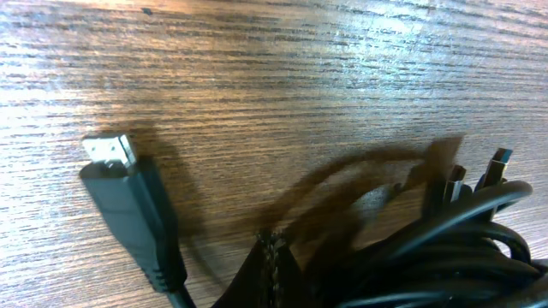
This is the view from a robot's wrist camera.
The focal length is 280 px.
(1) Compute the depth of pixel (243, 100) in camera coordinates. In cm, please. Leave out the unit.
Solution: 6.8
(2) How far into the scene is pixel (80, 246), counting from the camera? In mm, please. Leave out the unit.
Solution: 72
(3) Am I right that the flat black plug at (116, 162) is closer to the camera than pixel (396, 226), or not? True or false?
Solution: true
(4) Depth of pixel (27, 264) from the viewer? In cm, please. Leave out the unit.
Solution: 7.0
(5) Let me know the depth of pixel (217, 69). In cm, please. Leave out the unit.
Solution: 6.2
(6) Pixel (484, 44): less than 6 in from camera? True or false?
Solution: true
